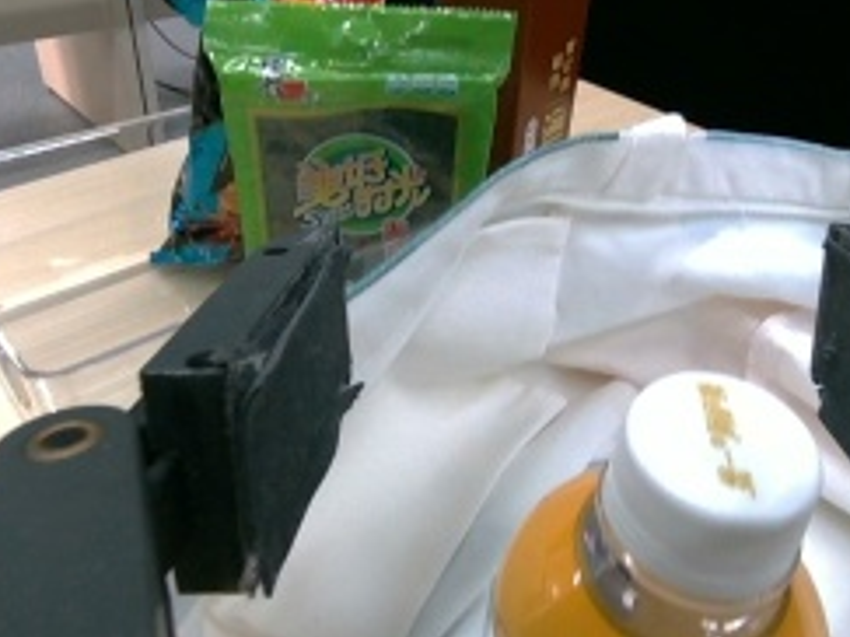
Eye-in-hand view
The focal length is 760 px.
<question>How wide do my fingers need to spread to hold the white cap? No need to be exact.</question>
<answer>0.03 m.</answer>
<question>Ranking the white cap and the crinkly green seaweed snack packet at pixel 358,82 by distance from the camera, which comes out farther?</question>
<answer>The crinkly green seaweed snack packet.</answer>
